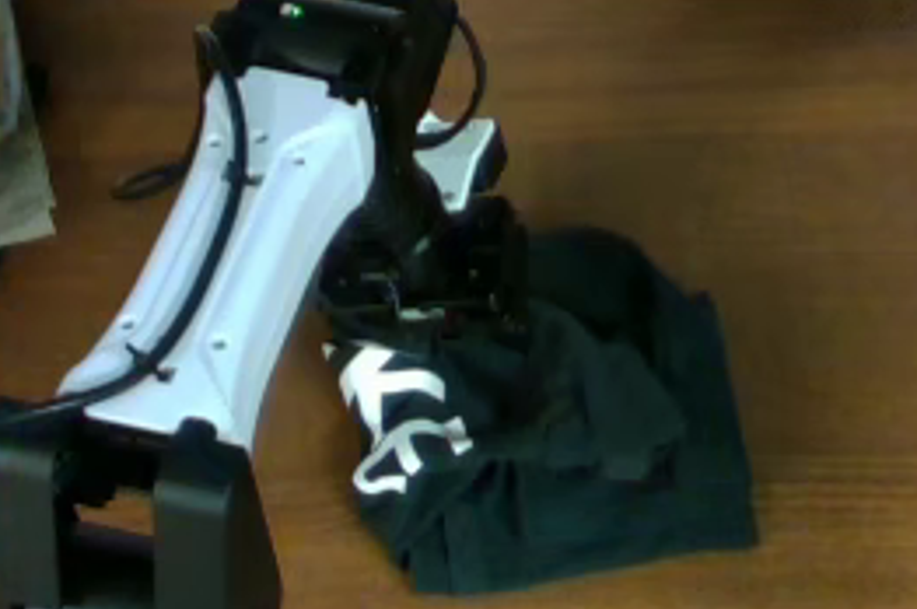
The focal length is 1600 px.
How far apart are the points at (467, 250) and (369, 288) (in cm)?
5.4
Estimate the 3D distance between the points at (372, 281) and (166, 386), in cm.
25.4
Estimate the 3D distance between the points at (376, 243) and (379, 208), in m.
0.03
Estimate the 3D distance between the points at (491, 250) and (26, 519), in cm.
32.1
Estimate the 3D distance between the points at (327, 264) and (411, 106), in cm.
16.0
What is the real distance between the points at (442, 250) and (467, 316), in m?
0.04
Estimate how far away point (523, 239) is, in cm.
84.2
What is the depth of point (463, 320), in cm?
81.3
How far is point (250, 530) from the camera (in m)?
0.57
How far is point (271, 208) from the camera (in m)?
0.61
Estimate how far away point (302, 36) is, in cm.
65.4
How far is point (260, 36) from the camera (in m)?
0.65
